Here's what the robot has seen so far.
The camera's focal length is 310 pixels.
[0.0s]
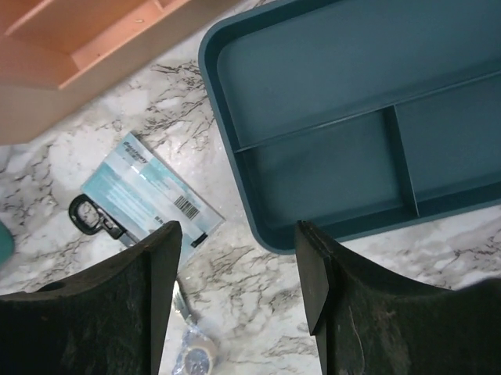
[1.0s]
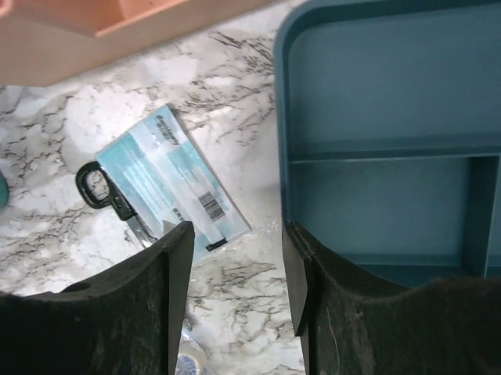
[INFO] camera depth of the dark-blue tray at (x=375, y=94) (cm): 17.2
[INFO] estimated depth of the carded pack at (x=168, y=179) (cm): 20.2
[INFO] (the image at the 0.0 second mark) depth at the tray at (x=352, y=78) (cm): 20.7
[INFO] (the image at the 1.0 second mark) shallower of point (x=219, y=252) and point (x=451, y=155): point (x=451, y=155)
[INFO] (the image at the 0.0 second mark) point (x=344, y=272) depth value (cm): 8.3
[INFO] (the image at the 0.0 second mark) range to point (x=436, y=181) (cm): 21.5
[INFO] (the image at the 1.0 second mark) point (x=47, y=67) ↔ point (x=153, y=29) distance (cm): 6.5
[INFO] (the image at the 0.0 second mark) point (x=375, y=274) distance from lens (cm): 8.2
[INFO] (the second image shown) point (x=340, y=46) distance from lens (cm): 16.9
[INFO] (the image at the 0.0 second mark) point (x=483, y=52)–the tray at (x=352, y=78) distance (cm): 8.2
